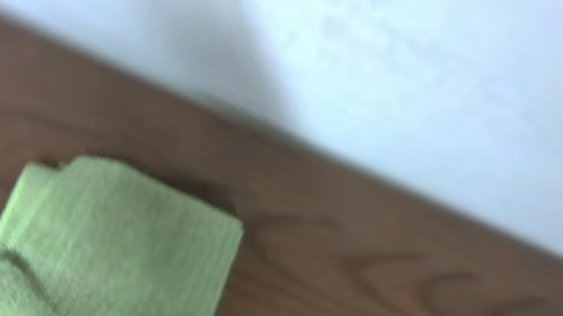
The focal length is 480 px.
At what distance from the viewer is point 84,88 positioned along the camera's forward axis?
41.5cm

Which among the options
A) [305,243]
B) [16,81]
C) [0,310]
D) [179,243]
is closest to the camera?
[0,310]

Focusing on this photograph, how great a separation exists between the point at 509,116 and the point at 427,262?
0.18 meters

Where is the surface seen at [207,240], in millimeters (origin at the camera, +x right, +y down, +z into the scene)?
(-55, 63, 365)

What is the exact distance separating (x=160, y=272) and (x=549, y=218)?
19.08 inches

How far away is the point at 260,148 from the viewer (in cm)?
46.5

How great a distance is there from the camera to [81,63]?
1.387 ft

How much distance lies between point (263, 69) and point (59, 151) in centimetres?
18.3

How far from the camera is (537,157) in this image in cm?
48.3

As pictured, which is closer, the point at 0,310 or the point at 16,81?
the point at 0,310

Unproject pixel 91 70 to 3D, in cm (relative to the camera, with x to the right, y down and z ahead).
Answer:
(-15.8, -7.3, 42.4)

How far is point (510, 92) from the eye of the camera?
0.42 meters

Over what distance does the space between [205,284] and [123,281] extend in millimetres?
59

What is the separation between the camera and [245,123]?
474 mm

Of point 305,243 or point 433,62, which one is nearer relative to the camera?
point 433,62

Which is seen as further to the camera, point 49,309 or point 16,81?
point 16,81

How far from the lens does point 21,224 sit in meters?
0.32

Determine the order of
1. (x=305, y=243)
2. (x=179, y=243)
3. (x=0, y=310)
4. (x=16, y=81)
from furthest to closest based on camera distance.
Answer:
(x=305, y=243)
(x=16, y=81)
(x=179, y=243)
(x=0, y=310)

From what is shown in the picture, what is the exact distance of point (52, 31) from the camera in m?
0.43

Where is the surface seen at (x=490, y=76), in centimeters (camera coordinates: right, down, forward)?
(18.5, -7.2, 41.0)

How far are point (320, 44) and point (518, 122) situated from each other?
209 mm

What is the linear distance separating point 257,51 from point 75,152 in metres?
0.17

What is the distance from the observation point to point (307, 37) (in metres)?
0.41
